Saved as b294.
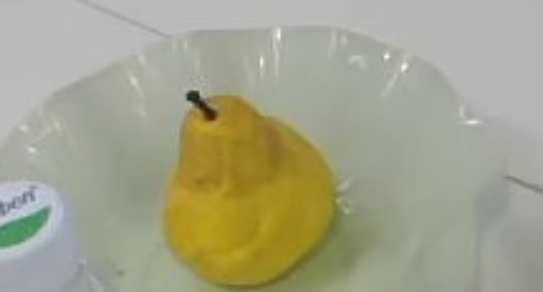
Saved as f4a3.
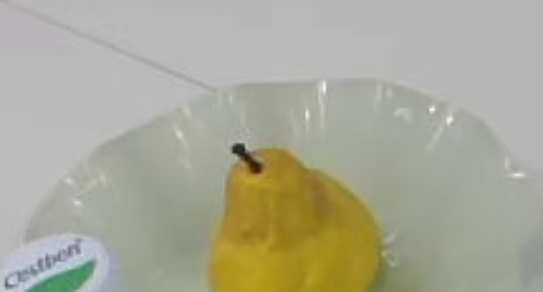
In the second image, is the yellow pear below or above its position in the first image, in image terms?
Below
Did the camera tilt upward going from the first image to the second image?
Yes
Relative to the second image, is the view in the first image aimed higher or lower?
Lower
